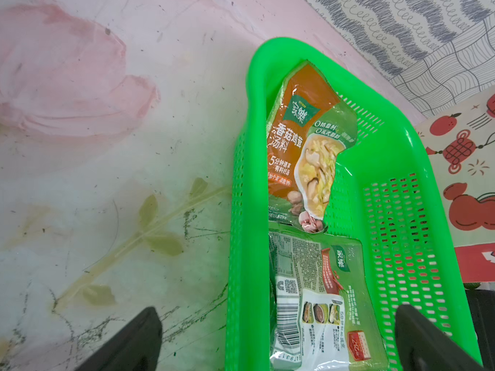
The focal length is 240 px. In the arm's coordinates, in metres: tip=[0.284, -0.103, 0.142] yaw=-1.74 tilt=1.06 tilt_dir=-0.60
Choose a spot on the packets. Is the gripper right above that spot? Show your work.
Packets: at (326, 328)
Where the gripper would land: (239, 317)
Gap right in the image ≈ 0.132 m
Gap up in the image ≈ -0.014 m
Image right, in the arm's axes = (cos(yaw), sin(yaw)) = (cos(-1.74), sin(-1.74)) = (-0.168, -0.986)
Image up, in the arm's axes = (-sin(yaw), cos(yaw)) = (0.986, -0.168)
Move = gap right × image right + gap up × image up = 0.132 × (-0.168, -0.986) + (-0.014) × (0.986, -0.168) = (-0.036, -0.128) m
Goal = tip + move = (0.284, -0.103) + (-0.036, -0.128) = (0.248, -0.231) m
Length of the move = √((-0.036)² + (-0.128)²) = 0.133 m
Lined up (within 0.02 m)? 0.133 ≥ 0.02, so no
